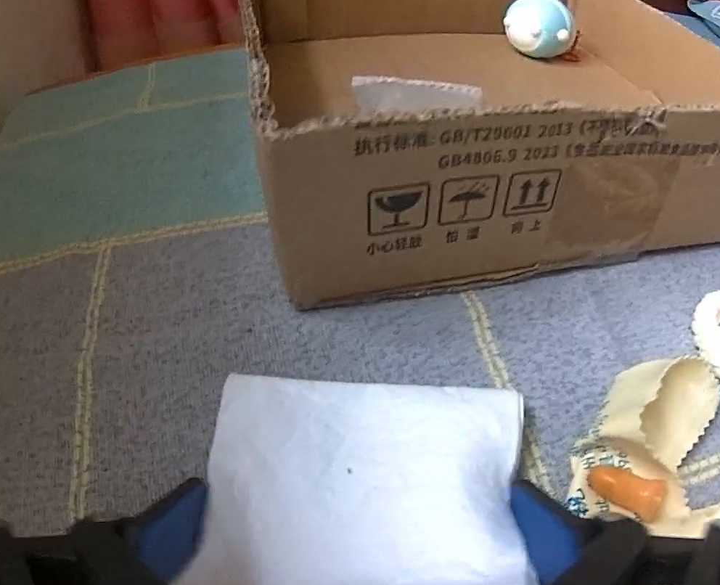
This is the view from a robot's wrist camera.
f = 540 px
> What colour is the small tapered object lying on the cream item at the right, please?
The small tapered object is orange.
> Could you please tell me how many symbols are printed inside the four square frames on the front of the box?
There are three framed symbols, not four.
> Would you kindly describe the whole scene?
An open cardboard box with printed Chinese text sits on a patterned cloth in blue-grey and teal with yellowish lines, and a rounded light blue and white object is inside it. In front of the box, a white sheet-like item is between the gripper's fingers. To the right lies a cream-coloured item with scalloped edges and a small tapered object on it.
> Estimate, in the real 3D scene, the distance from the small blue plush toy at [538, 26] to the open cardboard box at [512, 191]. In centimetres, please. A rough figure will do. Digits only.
21
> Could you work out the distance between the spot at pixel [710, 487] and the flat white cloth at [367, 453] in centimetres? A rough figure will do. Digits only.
12
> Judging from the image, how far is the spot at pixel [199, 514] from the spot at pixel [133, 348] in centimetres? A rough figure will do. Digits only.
9
